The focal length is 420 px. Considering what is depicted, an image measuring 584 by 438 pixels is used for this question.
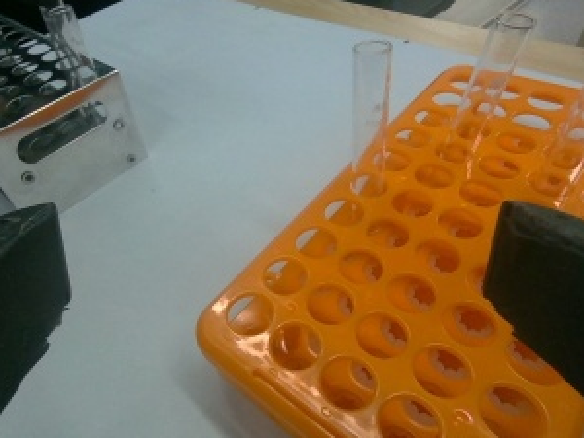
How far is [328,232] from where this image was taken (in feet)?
0.636

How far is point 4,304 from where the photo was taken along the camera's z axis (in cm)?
6.2

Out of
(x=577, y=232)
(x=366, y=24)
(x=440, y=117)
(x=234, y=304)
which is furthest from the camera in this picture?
(x=366, y=24)

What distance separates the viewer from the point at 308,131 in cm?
33.1

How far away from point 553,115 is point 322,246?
0.153 meters

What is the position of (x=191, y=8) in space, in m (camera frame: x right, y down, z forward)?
(-0.127, -0.267, 0.525)

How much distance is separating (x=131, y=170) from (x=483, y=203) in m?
0.237

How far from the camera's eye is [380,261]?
0.182m

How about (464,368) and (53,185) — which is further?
(53,185)

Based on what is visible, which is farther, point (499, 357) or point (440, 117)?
point (440, 117)

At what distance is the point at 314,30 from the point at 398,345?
386 millimetres

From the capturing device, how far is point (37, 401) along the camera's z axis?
0.632ft

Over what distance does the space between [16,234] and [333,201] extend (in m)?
0.157

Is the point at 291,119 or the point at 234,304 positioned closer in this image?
the point at 234,304

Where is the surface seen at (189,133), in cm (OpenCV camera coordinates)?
(-8.4, -7.0, 34.0)

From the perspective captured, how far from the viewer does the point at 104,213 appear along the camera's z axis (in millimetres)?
281

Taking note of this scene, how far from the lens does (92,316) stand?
22.5cm

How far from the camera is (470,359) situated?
15.2 cm

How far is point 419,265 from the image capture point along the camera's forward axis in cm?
17.9

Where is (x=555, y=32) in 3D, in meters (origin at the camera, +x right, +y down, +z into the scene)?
(1.096, -0.784, 1.898)

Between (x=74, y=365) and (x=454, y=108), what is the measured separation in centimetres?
25.1

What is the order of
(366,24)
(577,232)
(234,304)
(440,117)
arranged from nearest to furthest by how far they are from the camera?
(577,232) < (234,304) < (440,117) < (366,24)

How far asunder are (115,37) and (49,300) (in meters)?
0.499
